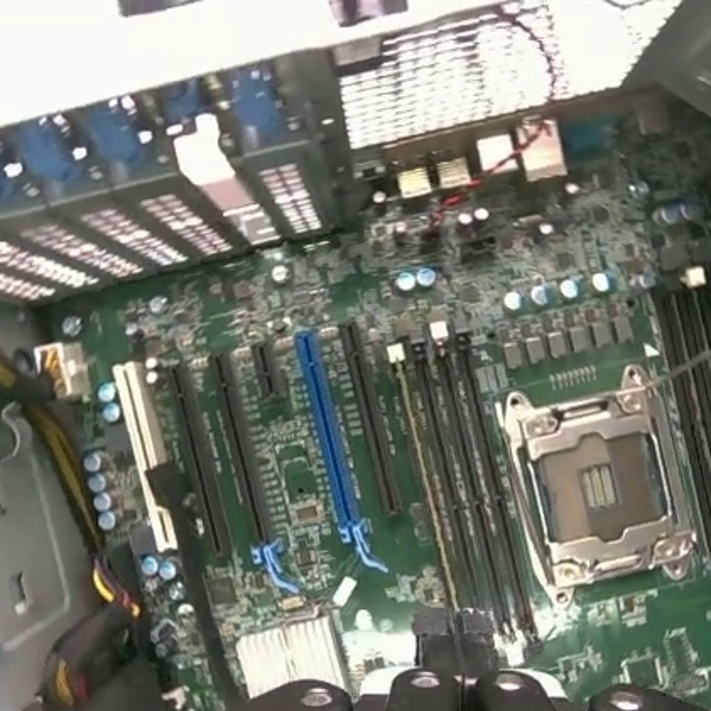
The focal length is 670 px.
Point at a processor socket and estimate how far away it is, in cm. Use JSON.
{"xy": [595, 473], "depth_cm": 31.0}
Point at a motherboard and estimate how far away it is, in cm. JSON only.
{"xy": [493, 404], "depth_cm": 31.2}
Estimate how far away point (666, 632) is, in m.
0.315
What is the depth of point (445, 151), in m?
0.287
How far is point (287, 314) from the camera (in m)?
0.311
